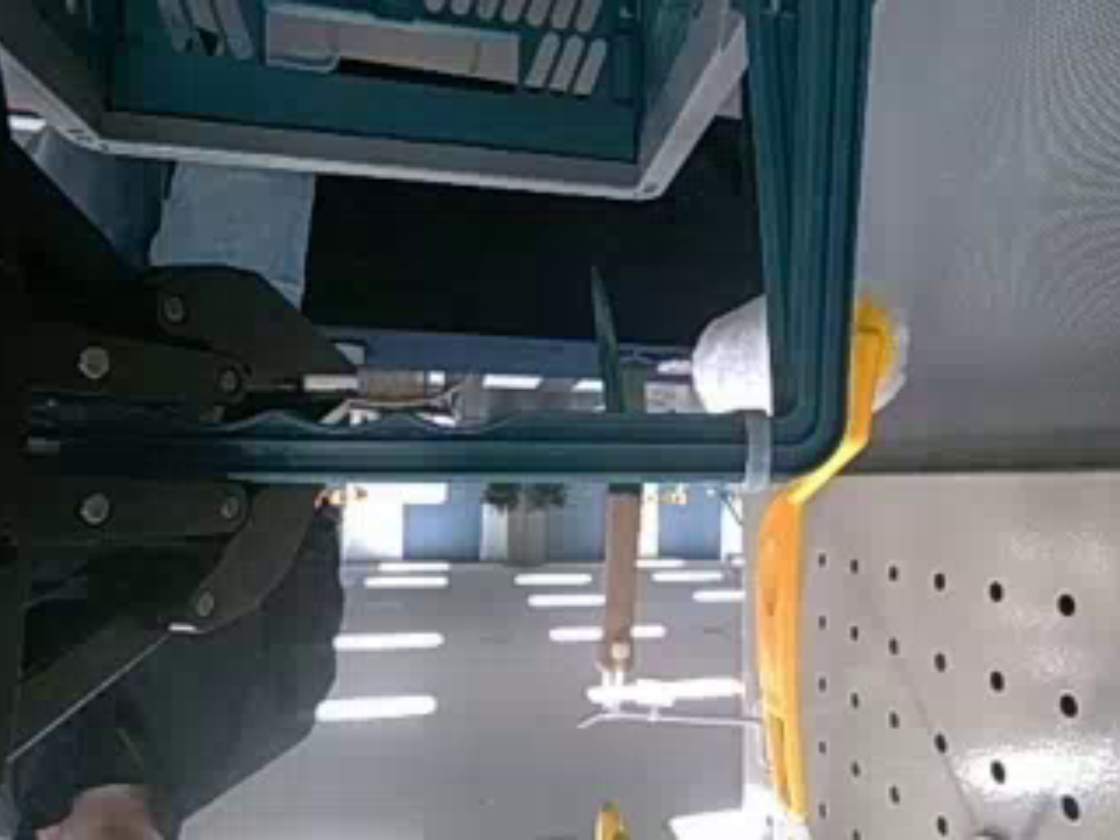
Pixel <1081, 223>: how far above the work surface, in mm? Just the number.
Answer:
0
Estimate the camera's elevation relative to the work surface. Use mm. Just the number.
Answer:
210
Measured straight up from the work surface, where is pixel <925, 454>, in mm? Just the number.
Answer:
0
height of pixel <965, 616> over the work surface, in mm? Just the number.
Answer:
35
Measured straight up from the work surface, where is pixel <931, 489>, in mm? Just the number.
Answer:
35
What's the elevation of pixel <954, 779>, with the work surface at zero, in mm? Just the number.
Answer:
34
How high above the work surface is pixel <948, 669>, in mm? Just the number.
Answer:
34
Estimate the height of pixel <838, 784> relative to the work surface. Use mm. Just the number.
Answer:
35
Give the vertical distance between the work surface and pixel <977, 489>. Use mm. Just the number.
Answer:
35
